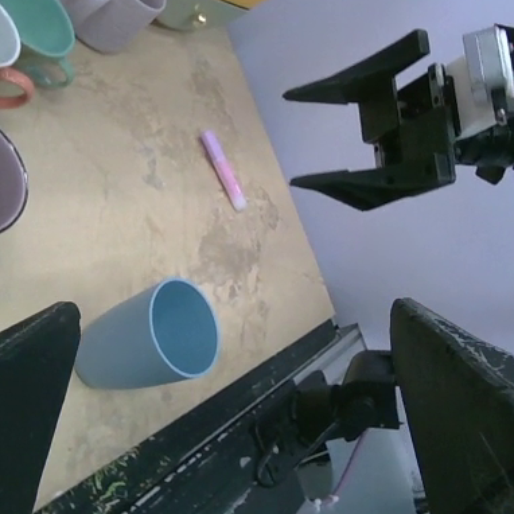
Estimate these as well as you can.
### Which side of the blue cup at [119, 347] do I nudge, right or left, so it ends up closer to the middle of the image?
left

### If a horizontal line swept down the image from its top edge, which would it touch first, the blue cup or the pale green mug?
the pale green mug

